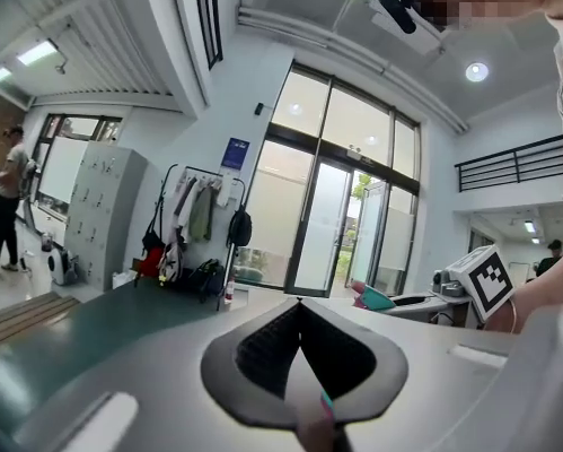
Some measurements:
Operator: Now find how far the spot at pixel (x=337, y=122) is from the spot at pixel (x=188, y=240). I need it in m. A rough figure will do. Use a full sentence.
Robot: Between the spot at pixel (x=188, y=240) and the spot at pixel (x=337, y=122), the distance is 3.07 m.
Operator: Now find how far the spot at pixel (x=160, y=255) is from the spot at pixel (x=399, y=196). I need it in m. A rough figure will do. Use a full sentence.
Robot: Between the spot at pixel (x=399, y=196) and the spot at pixel (x=160, y=255), the distance is 4.16 m.
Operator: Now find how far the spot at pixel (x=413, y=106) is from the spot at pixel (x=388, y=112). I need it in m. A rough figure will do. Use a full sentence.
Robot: Between the spot at pixel (x=388, y=112) and the spot at pixel (x=413, y=106), the distance is 0.64 m.
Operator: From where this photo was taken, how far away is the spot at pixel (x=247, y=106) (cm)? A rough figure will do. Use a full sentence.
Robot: In this image, the depth of the spot at pixel (x=247, y=106) is roughly 221 cm.
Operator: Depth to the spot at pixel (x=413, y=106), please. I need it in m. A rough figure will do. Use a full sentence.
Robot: The distance from the camera to the spot at pixel (x=413, y=106) is 2.71 m.
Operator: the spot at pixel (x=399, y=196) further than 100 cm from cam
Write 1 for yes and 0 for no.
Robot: 1
